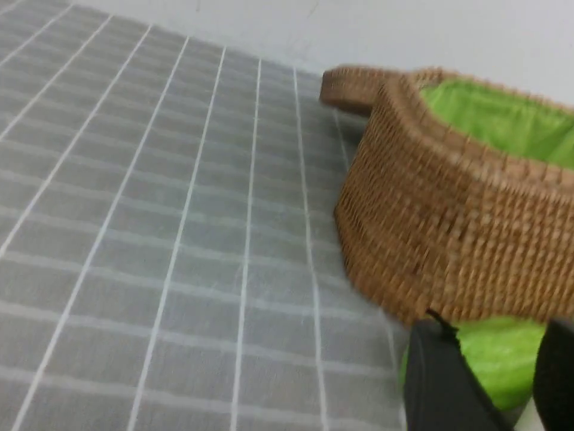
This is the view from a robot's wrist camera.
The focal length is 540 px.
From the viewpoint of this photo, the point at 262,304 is 13.3 inches away.
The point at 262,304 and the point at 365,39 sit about 19.6 inches from each other.
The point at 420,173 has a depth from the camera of 12.9 inches.
